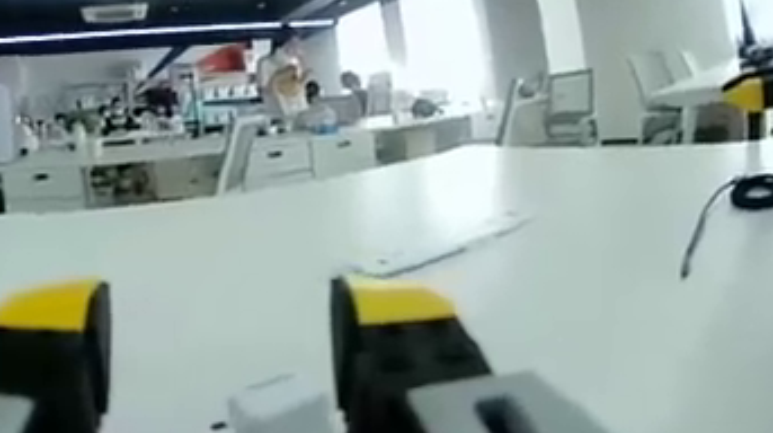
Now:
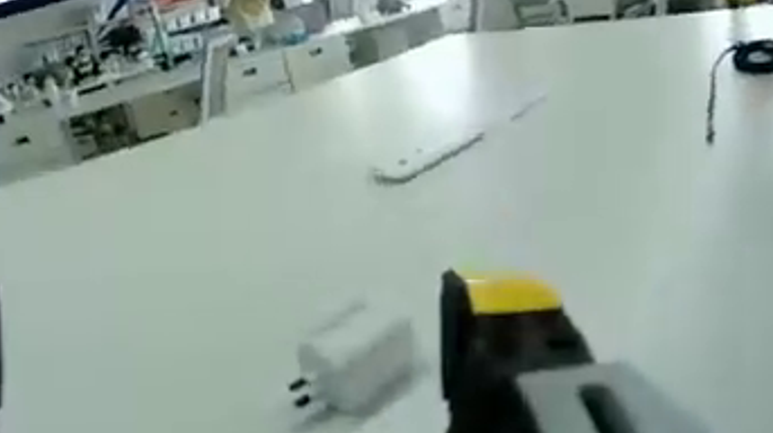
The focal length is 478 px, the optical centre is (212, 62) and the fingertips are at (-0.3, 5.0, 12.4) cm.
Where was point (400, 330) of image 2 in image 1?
[317, 401]
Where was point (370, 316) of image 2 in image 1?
[294, 386]
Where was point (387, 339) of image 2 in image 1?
[305, 406]
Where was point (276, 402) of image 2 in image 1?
out of view
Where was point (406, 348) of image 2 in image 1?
[321, 418]
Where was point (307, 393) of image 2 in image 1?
out of view
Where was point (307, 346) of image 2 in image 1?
[235, 398]
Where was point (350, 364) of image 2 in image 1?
[268, 419]
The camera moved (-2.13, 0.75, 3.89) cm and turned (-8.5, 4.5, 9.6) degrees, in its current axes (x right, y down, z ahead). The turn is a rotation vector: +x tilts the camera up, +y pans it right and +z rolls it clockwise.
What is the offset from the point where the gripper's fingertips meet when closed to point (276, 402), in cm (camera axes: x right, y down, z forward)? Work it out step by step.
Same point in image 1: out of view, so can't triangulate
Depth ≈ 19.4 cm
Right of the camera ≈ 3.2 cm
Down from the camera ≈ 17.1 cm
Offset = (right, down, depth) - fingertips = (3.2, 17.1, 19.4) - (-0.3, 5.0, 12.4) = (3.5, 12.1, 7.0) cm
Is that point where the fingertips would close? no
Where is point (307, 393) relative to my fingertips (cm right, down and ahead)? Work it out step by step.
Same point in image 1: out of view, so can't triangulate
Depth ≈ 18.5 cm
Right of the camera ≈ 4.6 cm
Down from the camera ≈ 15.8 cm
Offset = (right, down, depth) - fingertips = (4.6, 15.8, 18.5) - (-0.3, 5.0, 12.4) = (4.9, 10.8, 6.1) cm
Is that point where the fingertips would close? no
